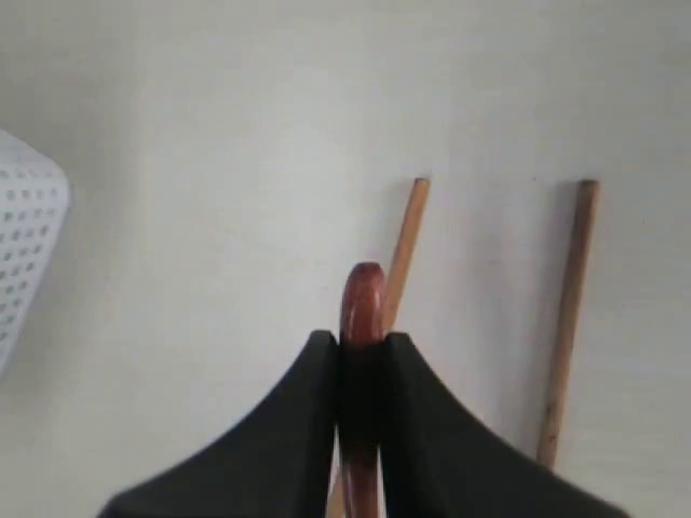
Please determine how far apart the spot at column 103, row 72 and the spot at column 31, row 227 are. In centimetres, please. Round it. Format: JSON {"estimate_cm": 7}
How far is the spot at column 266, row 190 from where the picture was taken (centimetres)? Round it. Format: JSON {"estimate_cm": 21}
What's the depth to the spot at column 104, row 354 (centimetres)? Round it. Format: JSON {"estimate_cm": 23}
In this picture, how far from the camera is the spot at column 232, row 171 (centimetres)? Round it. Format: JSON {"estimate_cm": 21}
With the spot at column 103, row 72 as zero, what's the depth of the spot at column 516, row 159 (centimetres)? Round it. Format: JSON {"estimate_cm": -3}
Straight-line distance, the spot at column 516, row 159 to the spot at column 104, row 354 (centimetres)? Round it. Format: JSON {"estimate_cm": 19}
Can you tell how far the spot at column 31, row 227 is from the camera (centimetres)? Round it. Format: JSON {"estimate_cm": 20}
